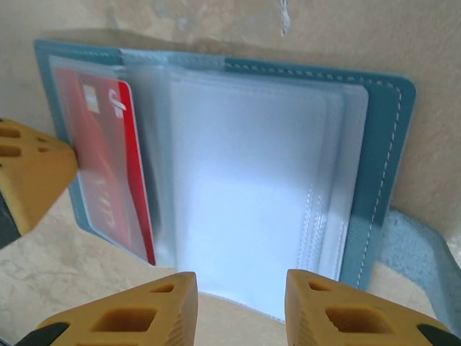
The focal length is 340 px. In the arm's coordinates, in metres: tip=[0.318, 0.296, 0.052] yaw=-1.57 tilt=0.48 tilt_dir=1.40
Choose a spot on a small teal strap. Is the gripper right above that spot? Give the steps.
Small teal strap: pixel (414, 250)
Spot straight below the gripper: (284, 228)
Offset right in the picture: about 0.042 m
Offset up in the picture: about 0.004 m
Picture right, in the arm's axes = (cos(yaw), sin(yaw)) = (cos(-1.57), sin(-1.57)) = (0.001, -1.000)
Picture up, in the arm's axes = (-sin(yaw), cos(yaw)) = (1.000, 0.001)
Move = offset right * picture right + offset up * picture up = 0.042 * (0.001, -1.000) + 0.004 * (1.000, 0.001) = (0.004, -0.042) m
Target = tip + move = (0.318, 0.296) + (0.004, -0.042) = (0.322, 0.254) m
Length of the move = sqrt(0.004^2 + (-0.042)^2) = 0.042 m
Lined up (within 0.02 m)? 0.042 >= 0.02, so no
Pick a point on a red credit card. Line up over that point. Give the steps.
Red credit card: pixel (95, 101)
Spot straight below the gripper: (284, 228)
Offset right in the picture: about -0.081 m
Offset up in the picture: about 0.040 m
Picture right, in the arm's axes = (cos(yaw), sin(yaw)) = (cos(-1.57), sin(-1.57)) = (0.001, -1.000)
Picture up, in the arm's axes = (-sin(yaw), cos(yaw)) = (1.000, 0.001)
Move = offset right * picture right + offset up * picture up = -0.081 * (0.001, -1.000) + 0.040 * (1.000, 0.001) = (0.040, 0.081) m
Target = tip + move = (0.318, 0.296) + (0.040, 0.081) = (0.358, 0.377) m
Length of the move = sqrt(0.040^2 + 0.081^2) = 0.090 m
Already lined up (within 0.02 m)? 0.090 >= 0.02, so no
